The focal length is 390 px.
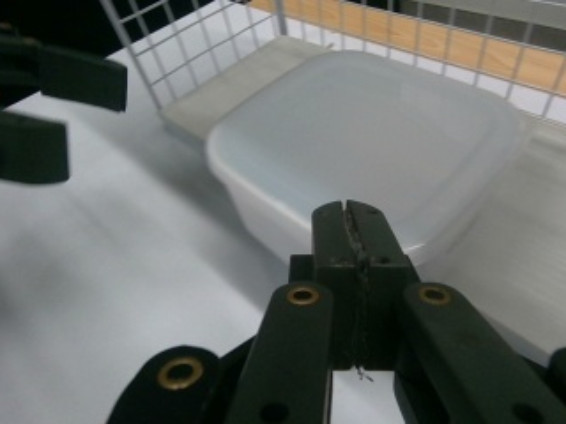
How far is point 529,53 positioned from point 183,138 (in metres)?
0.325

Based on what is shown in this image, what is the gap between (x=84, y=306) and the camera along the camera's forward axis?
0.778ft

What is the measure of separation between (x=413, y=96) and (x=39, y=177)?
16.9 centimetres

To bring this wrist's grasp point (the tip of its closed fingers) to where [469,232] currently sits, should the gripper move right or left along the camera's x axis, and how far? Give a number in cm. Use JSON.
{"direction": "right", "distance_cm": 8.2}

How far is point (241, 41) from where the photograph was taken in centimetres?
41.5

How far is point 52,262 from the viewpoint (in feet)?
0.867

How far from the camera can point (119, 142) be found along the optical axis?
338 millimetres

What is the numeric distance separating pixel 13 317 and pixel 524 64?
0.436 m

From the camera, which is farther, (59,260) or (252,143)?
(59,260)

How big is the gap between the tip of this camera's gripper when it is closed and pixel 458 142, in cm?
8.6

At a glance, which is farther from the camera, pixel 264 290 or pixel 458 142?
pixel 264 290

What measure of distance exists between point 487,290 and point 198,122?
0.242 meters

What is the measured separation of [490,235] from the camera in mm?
195

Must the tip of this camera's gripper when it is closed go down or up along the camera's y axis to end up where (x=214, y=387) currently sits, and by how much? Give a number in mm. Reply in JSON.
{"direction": "down", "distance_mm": 17}

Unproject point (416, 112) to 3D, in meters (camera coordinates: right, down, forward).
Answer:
(0.065, -0.049, 0.182)

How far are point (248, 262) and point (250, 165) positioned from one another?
79 millimetres

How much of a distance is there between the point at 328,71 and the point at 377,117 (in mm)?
47

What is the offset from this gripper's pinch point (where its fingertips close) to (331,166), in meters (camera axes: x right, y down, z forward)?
(0.004, -0.026, 0.058)

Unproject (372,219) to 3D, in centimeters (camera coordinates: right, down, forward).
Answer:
(2.2, 0.2, 9.1)

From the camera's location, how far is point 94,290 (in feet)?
0.798

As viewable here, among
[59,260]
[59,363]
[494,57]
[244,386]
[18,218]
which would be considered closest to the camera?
[244,386]

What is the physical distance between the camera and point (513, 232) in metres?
0.193

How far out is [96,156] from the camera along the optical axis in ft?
1.088

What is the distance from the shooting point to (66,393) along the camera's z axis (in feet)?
0.672

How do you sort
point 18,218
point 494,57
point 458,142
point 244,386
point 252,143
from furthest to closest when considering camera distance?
point 494,57, point 18,218, point 252,143, point 458,142, point 244,386

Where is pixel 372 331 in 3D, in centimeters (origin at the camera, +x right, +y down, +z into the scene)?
(1.8, 2.3, 7.4)
